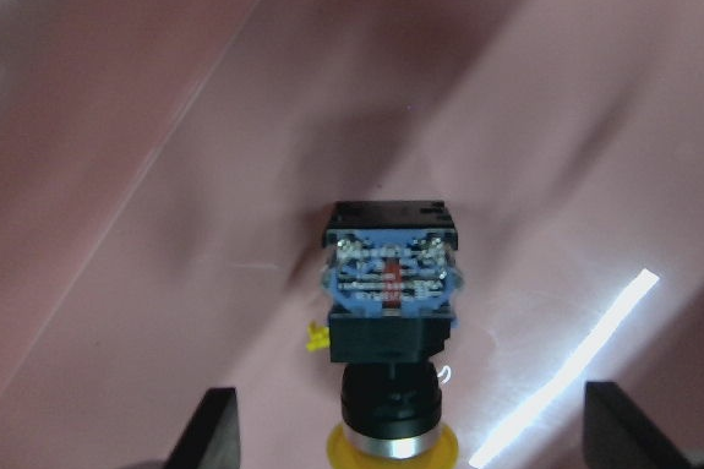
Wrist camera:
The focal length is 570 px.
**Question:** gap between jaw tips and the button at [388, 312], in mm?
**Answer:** 30 millimetres.

